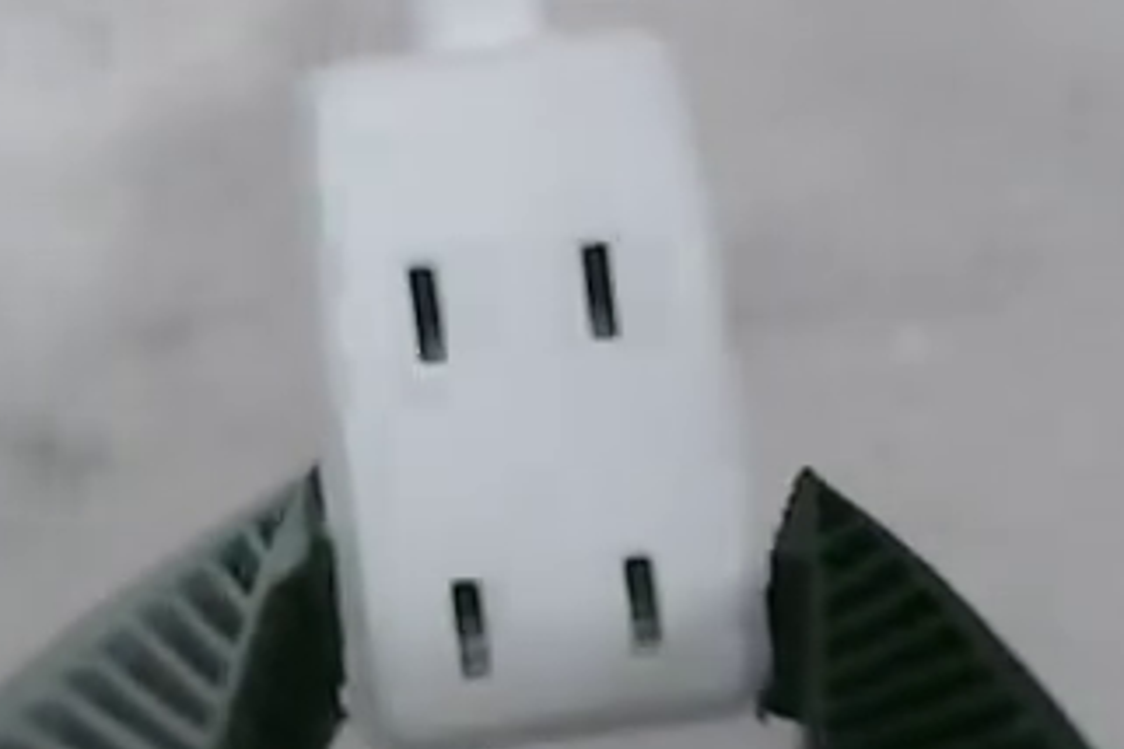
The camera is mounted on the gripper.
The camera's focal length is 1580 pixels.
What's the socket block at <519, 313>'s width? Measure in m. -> 0.027
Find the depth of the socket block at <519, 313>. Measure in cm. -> 10.7
